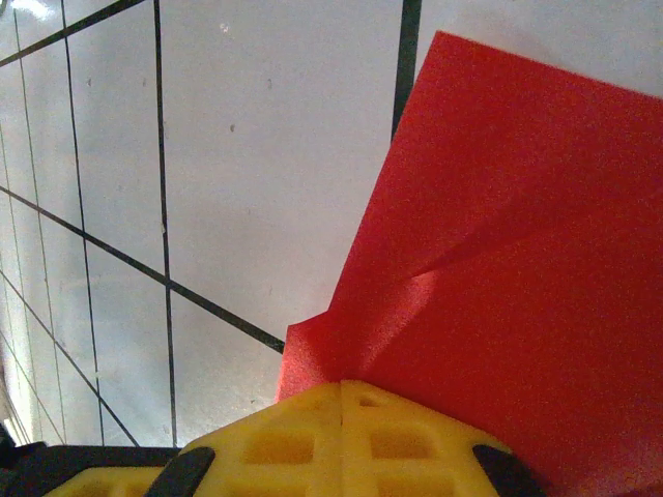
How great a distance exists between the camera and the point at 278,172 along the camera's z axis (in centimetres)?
10.2

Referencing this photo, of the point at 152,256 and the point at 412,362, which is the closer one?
the point at 412,362

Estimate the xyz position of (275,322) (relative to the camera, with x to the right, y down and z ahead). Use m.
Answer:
(-0.015, 0.019, 0.112)

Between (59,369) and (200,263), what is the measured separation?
0.26 m

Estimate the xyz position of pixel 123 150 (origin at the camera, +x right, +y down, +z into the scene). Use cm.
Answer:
(-8.5, -4.2, 16.7)

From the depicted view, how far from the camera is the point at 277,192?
0.10 metres

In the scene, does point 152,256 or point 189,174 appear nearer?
point 189,174

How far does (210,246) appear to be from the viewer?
130 mm

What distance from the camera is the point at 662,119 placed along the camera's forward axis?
0.157 ft

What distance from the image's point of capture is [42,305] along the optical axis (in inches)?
12.69

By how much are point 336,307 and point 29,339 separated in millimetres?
420

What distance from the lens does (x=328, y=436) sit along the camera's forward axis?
6.6 centimetres

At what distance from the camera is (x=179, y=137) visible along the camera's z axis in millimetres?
134

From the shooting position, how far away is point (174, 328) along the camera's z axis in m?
0.16

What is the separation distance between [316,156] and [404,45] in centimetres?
3.0

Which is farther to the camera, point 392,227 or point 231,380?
point 231,380

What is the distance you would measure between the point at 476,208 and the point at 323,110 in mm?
43

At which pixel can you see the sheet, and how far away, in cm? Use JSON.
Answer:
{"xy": [518, 259], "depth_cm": 6.0}
